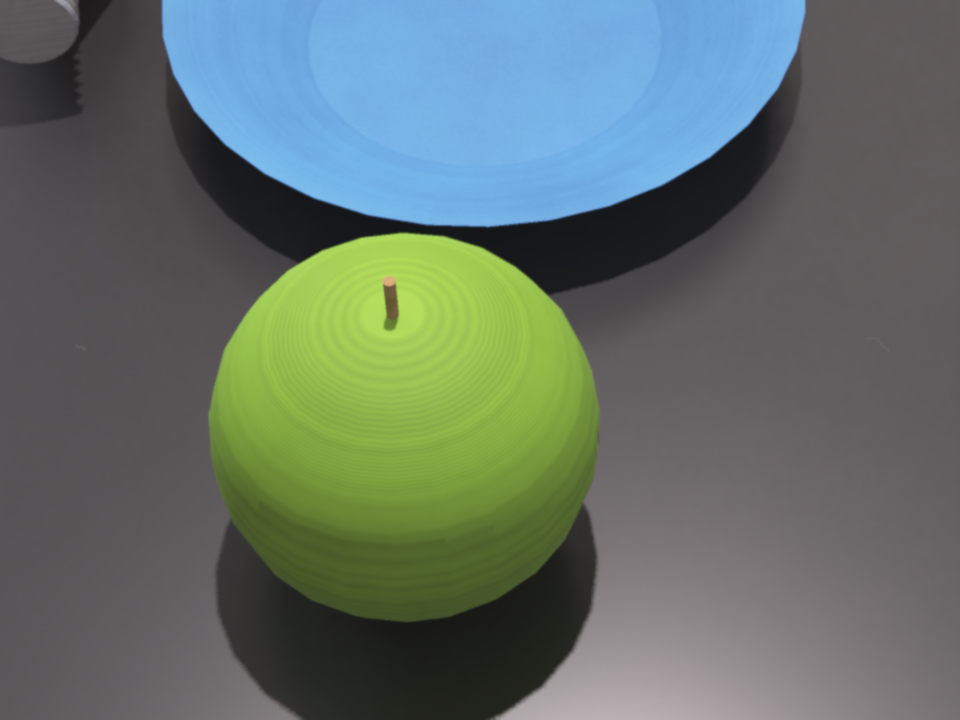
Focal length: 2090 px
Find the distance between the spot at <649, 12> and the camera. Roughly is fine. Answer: ~56 cm
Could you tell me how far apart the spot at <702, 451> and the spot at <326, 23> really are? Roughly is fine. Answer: ~17 cm
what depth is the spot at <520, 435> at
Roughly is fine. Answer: ~40 cm
